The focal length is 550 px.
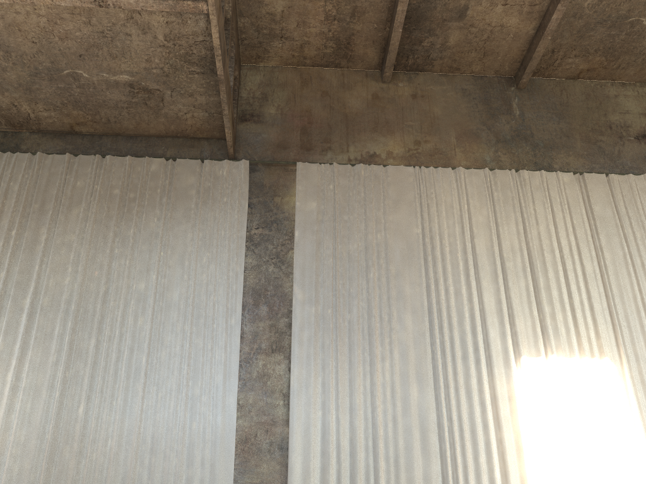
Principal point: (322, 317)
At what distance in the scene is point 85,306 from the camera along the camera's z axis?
9987 millimetres

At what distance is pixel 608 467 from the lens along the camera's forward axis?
9.41 meters

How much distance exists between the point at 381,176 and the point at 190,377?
5650 millimetres

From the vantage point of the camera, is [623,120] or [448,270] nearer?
[448,270]

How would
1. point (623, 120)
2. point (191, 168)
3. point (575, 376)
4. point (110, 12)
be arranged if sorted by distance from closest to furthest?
point (110, 12) < point (575, 376) < point (191, 168) < point (623, 120)

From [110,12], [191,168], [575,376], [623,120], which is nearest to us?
[110,12]

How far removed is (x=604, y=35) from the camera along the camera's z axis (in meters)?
12.2

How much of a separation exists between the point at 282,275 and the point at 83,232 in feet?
12.7

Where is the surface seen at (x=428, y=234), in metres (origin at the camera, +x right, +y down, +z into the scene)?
(2.10, -1.63, 11.01)

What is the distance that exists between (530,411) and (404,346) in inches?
96.4

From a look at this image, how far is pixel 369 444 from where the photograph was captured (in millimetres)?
9339

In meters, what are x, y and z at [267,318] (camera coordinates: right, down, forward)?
(-1.04, 0.03, 10.28)

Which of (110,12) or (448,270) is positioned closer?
(110,12)

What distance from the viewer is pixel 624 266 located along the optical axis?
435 inches

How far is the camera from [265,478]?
9149mm

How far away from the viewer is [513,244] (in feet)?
36.4

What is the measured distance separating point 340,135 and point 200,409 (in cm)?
665

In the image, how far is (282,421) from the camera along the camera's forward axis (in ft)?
31.3

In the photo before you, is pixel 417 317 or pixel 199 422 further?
pixel 417 317

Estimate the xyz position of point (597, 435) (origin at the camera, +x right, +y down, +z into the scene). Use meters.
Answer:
(4.80, 2.07, 9.68)

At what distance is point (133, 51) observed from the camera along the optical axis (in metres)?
9.79

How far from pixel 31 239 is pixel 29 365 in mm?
2532

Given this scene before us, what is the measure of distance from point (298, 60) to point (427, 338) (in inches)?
283
